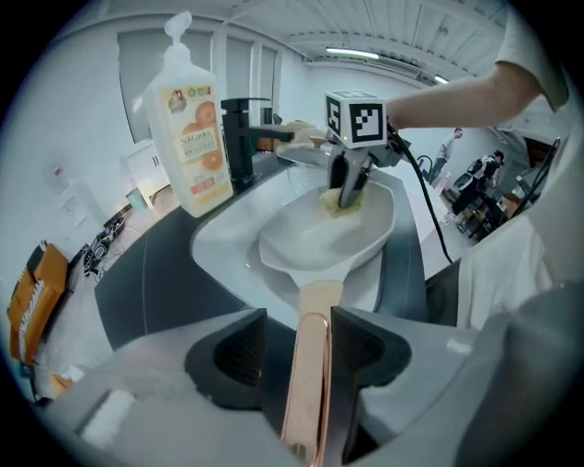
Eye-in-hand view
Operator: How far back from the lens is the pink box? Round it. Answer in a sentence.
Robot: I can't find the pink box in this picture.
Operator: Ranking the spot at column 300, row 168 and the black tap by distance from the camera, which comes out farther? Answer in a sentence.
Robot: Looking at the spot at column 300, row 168 and the black tap, the one further back is the spot at column 300, row 168.
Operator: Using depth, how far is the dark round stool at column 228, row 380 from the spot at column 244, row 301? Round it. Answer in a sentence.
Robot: I can't answer that: there isn't a dark round stool in the photo.
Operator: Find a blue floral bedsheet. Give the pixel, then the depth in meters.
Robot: I don't see a blue floral bedsheet.
